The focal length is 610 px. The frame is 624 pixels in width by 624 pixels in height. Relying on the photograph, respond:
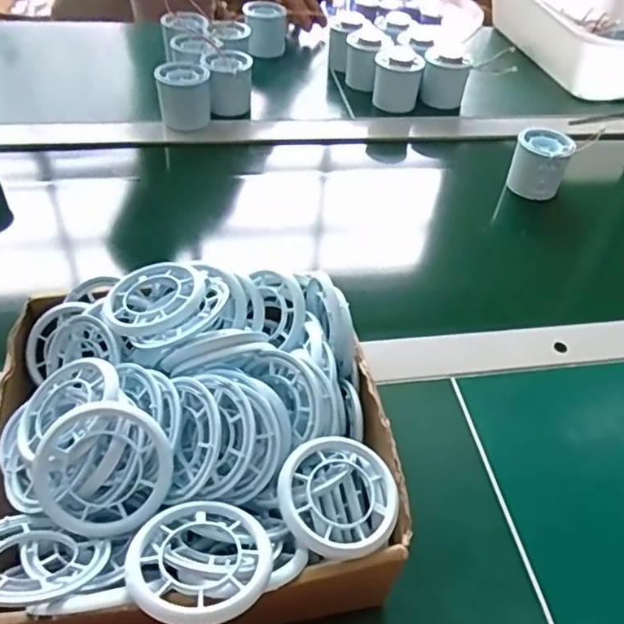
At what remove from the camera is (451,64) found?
0.72 metres

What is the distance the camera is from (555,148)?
60.5cm

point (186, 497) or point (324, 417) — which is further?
point (324, 417)

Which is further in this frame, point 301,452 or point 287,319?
point 287,319

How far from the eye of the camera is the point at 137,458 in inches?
10.76

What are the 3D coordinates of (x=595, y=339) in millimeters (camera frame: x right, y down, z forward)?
(220, 21, 467)

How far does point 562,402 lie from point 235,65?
49.2 centimetres

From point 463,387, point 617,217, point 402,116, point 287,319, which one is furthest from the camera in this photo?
point 617,217

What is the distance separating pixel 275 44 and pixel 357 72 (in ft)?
0.45

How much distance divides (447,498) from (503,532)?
38 mm

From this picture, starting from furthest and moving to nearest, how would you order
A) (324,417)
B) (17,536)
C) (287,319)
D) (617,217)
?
(617,217) → (287,319) → (324,417) → (17,536)

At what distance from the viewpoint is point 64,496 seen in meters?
0.27

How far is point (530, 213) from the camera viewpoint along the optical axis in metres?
0.68

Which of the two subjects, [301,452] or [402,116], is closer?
[301,452]

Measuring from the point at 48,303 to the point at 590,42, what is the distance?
678 millimetres

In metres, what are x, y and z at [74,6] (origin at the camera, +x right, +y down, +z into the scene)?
(-0.487, -0.625, 1.297)

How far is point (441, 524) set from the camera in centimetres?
35.8

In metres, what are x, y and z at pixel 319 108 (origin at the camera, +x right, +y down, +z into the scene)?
(0.014, -0.359, 1.095)

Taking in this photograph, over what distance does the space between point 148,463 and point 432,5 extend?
5.128ft

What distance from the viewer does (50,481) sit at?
0.883 feet

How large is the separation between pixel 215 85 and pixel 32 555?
0.53m

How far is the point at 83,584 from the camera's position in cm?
24.0

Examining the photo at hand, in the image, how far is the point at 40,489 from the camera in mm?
267
